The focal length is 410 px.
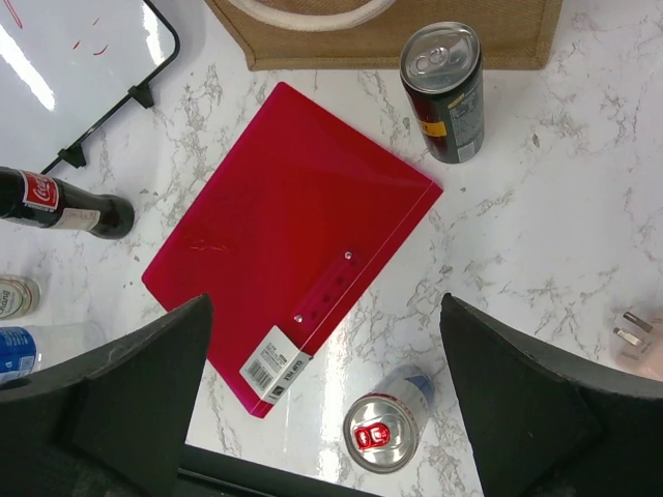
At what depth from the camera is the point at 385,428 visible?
274 millimetres

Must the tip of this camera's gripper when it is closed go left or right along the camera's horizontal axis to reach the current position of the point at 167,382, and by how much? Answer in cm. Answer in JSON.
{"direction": "left", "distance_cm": 4.2}

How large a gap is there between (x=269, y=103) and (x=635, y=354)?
0.445 m

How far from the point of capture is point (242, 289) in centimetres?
47.2

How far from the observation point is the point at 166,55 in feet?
1.703

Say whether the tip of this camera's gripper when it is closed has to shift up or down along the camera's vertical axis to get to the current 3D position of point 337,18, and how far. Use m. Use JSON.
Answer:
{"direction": "up", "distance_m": 0.211}

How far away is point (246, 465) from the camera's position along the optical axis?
0.452 metres

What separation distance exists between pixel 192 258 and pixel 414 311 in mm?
280

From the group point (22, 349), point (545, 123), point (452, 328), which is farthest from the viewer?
point (22, 349)

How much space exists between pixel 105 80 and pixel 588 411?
0.623 m

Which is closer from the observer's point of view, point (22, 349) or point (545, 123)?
point (545, 123)

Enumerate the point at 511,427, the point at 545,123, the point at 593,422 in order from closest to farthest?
1. the point at 593,422
2. the point at 511,427
3. the point at 545,123

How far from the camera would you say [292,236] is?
18.05 inches

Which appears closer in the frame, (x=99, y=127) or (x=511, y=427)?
(x=511, y=427)

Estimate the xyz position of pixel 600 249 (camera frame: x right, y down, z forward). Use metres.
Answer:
(0.242, 0.000, 0.358)

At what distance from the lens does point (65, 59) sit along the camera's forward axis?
506 mm

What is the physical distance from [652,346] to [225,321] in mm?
402

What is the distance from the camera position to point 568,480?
73mm

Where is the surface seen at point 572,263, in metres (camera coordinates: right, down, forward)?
(0.220, 0.013, 0.364)

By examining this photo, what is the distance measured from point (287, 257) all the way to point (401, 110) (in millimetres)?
204

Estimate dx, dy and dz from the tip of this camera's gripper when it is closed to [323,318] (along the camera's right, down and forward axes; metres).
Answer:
(-0.004, 0.052, 0.279)

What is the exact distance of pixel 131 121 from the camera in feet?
1.881

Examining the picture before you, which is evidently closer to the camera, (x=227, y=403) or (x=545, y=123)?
(x=545, y=123)

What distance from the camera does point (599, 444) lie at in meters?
0.062

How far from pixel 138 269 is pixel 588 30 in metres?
0.575

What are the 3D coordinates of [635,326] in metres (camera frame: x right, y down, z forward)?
(0.256, 0.065, 0.335)

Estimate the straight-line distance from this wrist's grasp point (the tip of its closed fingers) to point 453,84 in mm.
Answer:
202
